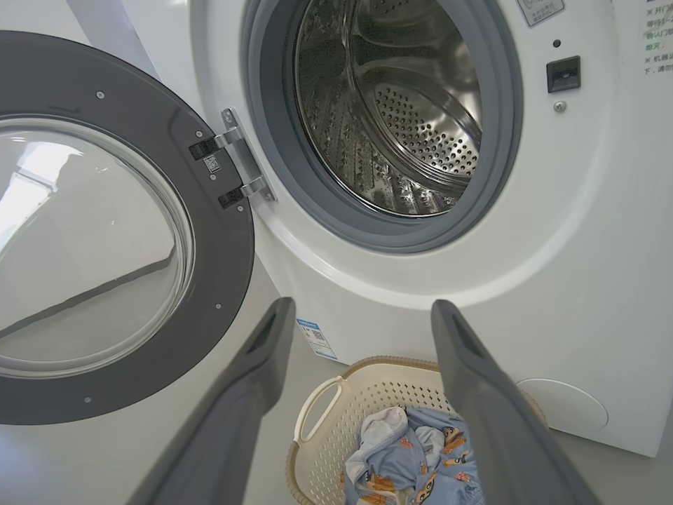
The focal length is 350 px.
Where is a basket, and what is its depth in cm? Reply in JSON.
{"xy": [352, 393], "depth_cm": 50.8}
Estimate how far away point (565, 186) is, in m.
0.279
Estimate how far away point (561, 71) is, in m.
0.236
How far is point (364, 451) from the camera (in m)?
0.442
